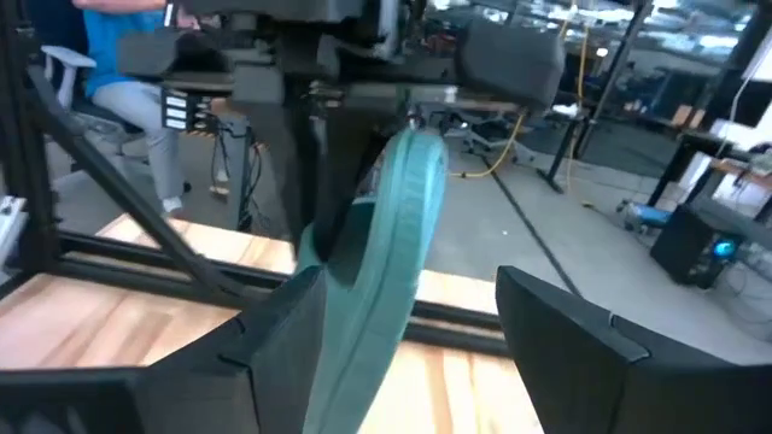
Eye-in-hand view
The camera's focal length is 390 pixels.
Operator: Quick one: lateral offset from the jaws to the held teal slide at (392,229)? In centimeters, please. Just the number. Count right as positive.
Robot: -0.7
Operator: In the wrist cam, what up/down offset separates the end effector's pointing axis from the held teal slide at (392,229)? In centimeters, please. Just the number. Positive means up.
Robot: +0.3
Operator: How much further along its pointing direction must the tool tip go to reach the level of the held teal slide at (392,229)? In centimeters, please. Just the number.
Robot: 3.0
